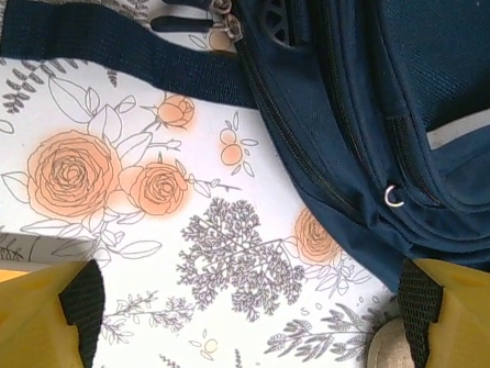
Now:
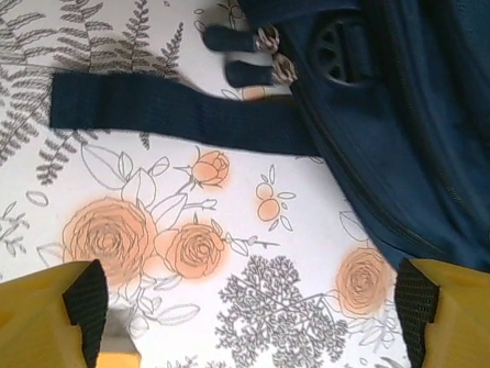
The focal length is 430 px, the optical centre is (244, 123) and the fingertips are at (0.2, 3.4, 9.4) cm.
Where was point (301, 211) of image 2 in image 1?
[263, 158]
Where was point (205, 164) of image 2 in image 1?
[171, 105]
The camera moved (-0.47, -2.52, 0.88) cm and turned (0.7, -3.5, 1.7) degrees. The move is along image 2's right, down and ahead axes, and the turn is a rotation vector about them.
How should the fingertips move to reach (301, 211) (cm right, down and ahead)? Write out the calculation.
Same point in image 1: (263, 158)
Lens distortion: small
With the camera's turn undone = (263, 158) rotated by (-0.7, 3.5, -1.7) degrees = (291, 162)
Shift in y = 162 - 211 = -49 px
Pixels from centre = 162 - 123 = 39 px
Depth = (focal length * move down - pixels from centre * move ahead) / shift = (430 * (-2.52) - 39 * 0.88) / (-49) = (-1083.6 - 34.32) / (-49) = -1117.92 / (-49) = 22.8 cm
Right of the camera = (x - centre x) * depth / focal length = (301 - 244) * 22.8 / 430 = 3.0 cm
Down from the camera = (y - centre y) * depth / focal length = (211 - 123) * 22.8 / 430 = 4.7 cm
From the fingertips = (right, down, depth) - fingertips = (3.0, 4.7, 22.8) - (0.2, 3.4, 9.4) = (2.8, 1.3, 13.4) cm
Would the fingertips close on that exact spot? no
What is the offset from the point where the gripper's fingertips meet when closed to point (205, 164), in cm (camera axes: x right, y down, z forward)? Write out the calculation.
Same point in image 1: (171, 105)
Lens distortion: small
With the camera's turn undone = (171, 105) rotated by (-0.7, 3.5, -1.7) degrees = (197, 112)
Shift in y = 112 - 164 = -52 px
Pixels from centre = 112 - 123 = -11 px
Depth = (focal length * move down - pixels from centre * move ahead) / shift = (430 * (-2.52) - (-11) * 0.88) / (-52) = (-1083.6 - (-9.68)) / (-52) = -1073.92 / (-52) = 20.7 cm
Right of the camera = (x - centre x) * depth / focal length = (205 - 244) * 20.7 / 430 = -1.9 cm
Down from the camera = (y - centre y) * depth / focal length = (164 - 123) * 20.7 / 430 = 2.0 cm
From the fingertips = (right, down, depth) - fingertips = (-1.9, 2.0, 20.7) - (0.2, 3.4, 9.4) = (-2.1, -1.4, 11.3) cm
Would the fingertips close on that exact spot? no
